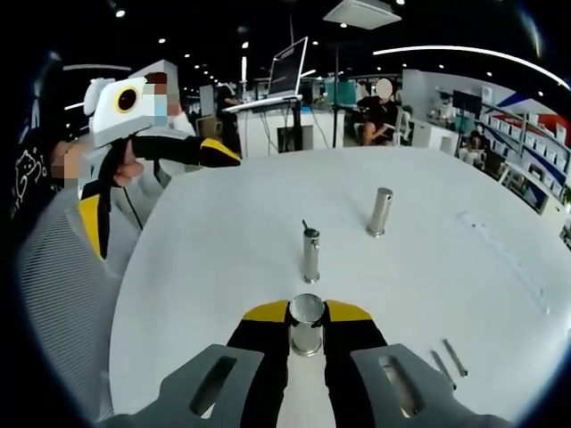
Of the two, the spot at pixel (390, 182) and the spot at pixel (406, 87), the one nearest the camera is the spot at pixel (390, 182).
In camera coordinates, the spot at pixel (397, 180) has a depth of 15.5 inches.
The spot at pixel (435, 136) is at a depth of 94.9 inches.
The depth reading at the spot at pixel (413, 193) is 13.5 inches.
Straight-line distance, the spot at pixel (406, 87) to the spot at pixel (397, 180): 209.0 inches.
